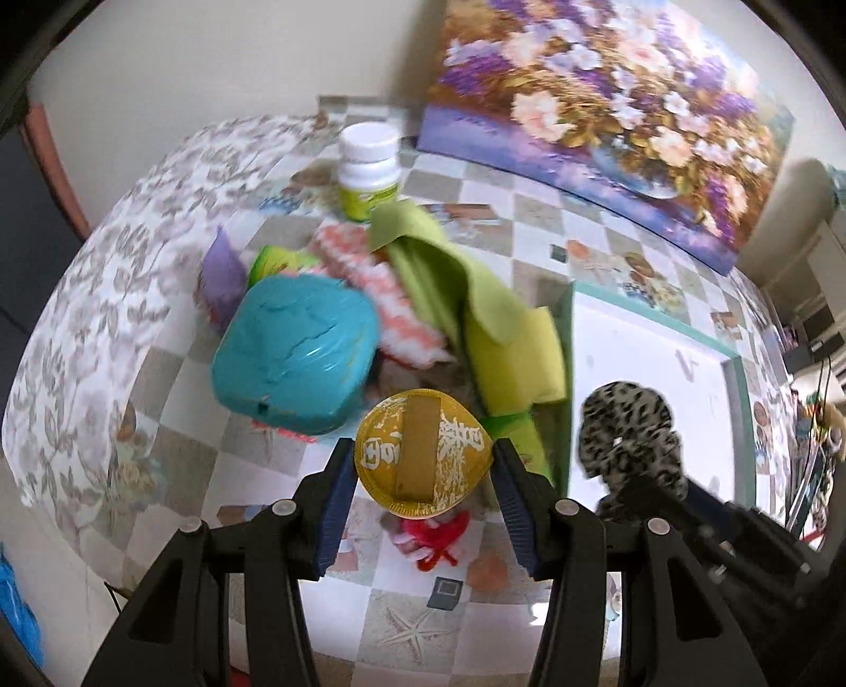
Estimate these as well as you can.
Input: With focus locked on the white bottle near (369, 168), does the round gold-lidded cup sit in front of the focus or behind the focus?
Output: In front of the focus.
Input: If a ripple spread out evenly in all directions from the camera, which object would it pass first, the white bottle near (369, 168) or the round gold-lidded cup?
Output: The round gold-lidded cup.
